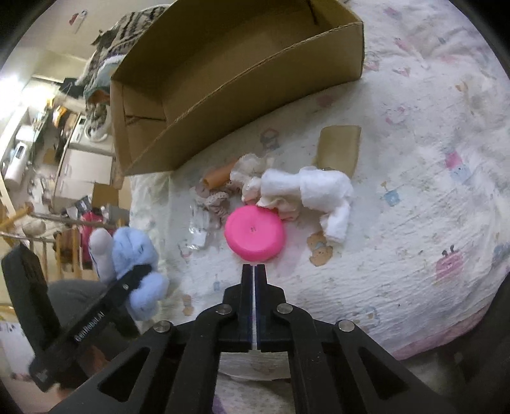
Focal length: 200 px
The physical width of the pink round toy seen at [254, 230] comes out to 43 millimetres.
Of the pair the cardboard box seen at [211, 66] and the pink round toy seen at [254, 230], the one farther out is the cardboard box.
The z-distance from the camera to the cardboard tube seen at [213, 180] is 175 millimetres.
